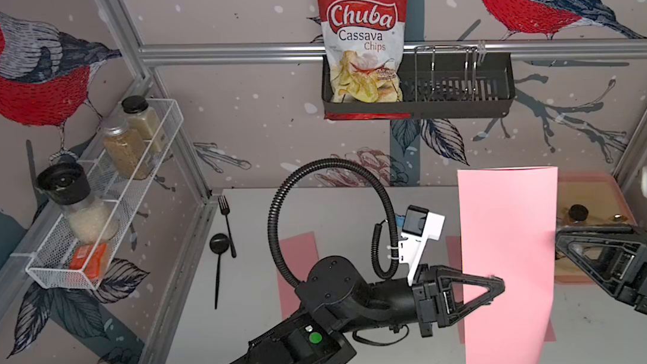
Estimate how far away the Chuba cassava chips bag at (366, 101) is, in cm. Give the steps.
Opposite edges: (332, 101), (401, 101)
Real size ≈ 14.4 cm
Apparent size = 401 - 332 = 69 px
Focal length ≈ 430 px
Depth = focal length · real size / apparent size = 430 · 14.4 / 69 = 89.7 cm
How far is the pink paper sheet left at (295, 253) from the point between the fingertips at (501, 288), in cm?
69.2
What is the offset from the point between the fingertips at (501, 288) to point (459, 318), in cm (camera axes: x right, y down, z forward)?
-5.1, 3.6, -0.4
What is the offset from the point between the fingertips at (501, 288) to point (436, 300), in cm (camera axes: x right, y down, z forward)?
-7.9, 1.4, -0.8
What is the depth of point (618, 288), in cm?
44.3
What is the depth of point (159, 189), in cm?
108.0
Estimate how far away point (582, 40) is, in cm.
97.0
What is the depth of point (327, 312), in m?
0.473
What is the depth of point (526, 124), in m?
1.156
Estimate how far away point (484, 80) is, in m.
0.961
